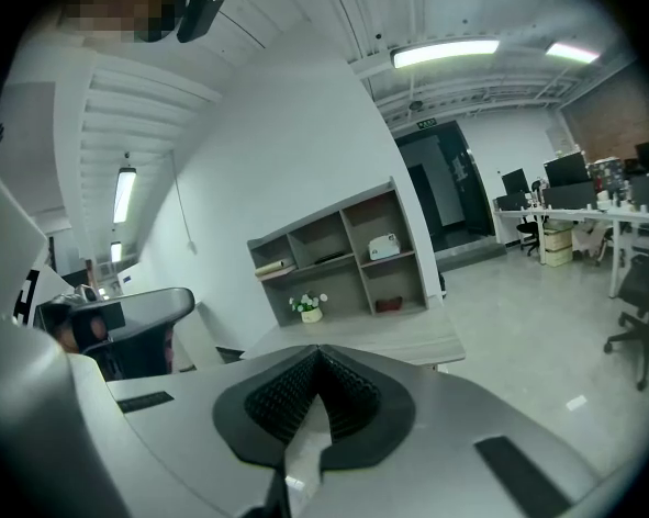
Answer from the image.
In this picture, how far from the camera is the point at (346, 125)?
about 72 cm
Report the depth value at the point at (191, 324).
about 124 cm
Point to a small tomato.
not in frame
